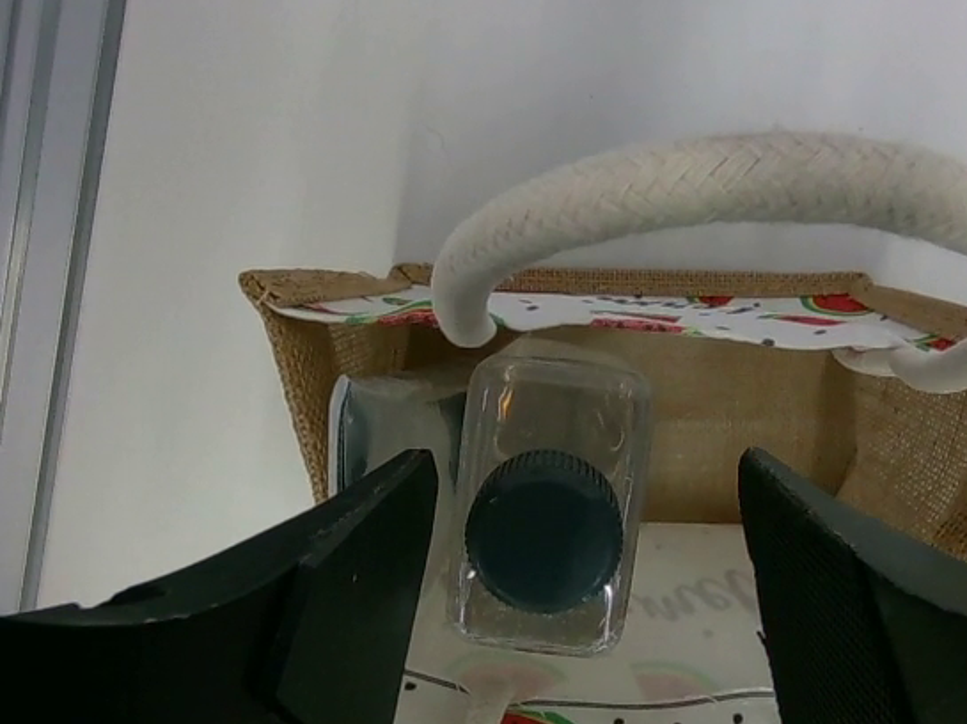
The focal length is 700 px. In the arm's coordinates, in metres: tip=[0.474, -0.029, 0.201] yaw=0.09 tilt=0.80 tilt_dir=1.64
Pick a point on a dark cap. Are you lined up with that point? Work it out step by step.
Dark cap: at (545, 519)
Spot straight below the gripper: (581, 464)
Offset right in the picture ~ -0.008 m
Offset up in the picture ~ -0.011 m
Picture right, in the arm's axes = (cos(yaw), sin(yaw)) = (cos(0.09), sin(0.09)) = (0.996, 0.090)
Picture up, in the arm's axes = (-sin(yaw), cos(yaw)) = (-0.090, 0.996)
Move = offset right * picture right + offset up * picture up = -0.008 * (0.996, 0.090) + (-0.011) * (-0.090, 0.996) = (-0.007, -0.012) m
New position = tip + move = (0.474, -0.029) + (-0.007, -0.012) = (0.467, -0.041) m
Length of the move = sqrt((-0.007)**2 + (-0.012)**2) = 0.014 m
Lined up (within 0.02 m)? 0.014 < 0.02, so yes
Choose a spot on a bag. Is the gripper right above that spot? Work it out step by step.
Bag: at (774, 362)
Spot straight below the gripper: (581, 464)
Offset right in the picture ~ 0.091 m
Offset up in the picture ~ 0.013 m
Picture right, in the arm's axes = (cos(yaw), sin(yaw)) = (cos(0.09), sin(0.09)) = (0.996, 0.090)
Picture up, in the arm's axes = (-sin(yaw), cos(yaw)) = (-0.090, 0.996)
Move = offset right * picture right + offset up * picture up = 0.091 * (0.996, 0.090) + 0.013 * (-0.090, 0.996) = (0.089, 0.021) m
New position = tip + move = (0.474, -0.029) + (0.089, 0.021) = (0.563, -0.008) m
Length of the move = sqrt(0.089**2 + 0.021**2) = 0.091 m
Lined up (within 0.02 m)? 0.091 >= 0.02, so no
